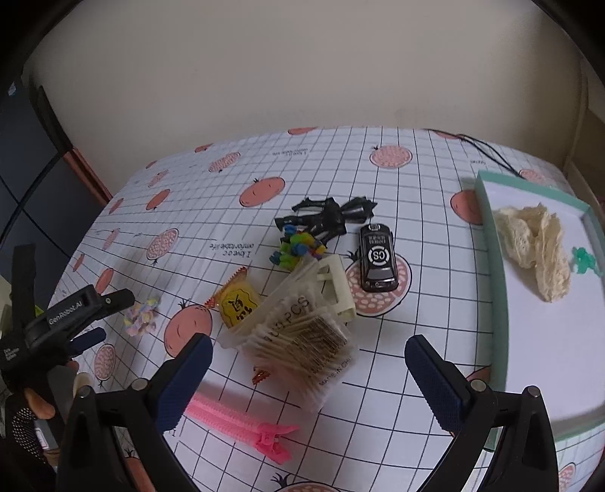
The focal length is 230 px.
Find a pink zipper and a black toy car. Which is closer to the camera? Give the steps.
Pink zipper: at (242, 425), depth ≈ 13.9 cm
Black toy car: at (378, 257), depth ≈ 18.3 cm
Compare the depths: 13.9 < 18.3
Closer: pink zipper
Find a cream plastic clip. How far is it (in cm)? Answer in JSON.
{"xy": [336, 287], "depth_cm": 17.7}
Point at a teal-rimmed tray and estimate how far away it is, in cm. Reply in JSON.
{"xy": [491, 242], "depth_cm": 17.5}
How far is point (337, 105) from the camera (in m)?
0.41
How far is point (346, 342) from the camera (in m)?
0.14
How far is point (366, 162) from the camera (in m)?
0.31
